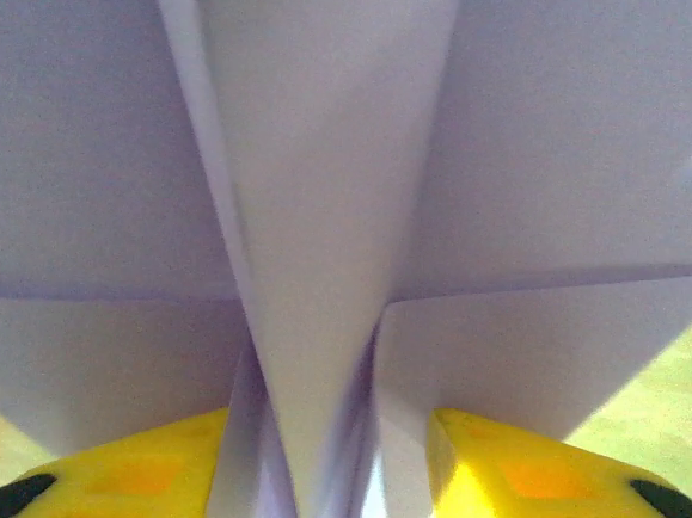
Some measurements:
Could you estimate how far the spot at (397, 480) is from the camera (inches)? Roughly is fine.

approximately 4 in

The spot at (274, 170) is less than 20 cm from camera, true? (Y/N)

Y

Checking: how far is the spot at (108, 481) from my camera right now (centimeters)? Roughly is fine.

approximately 7 cm

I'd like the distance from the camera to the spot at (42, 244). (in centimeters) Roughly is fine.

approximately 9 cm

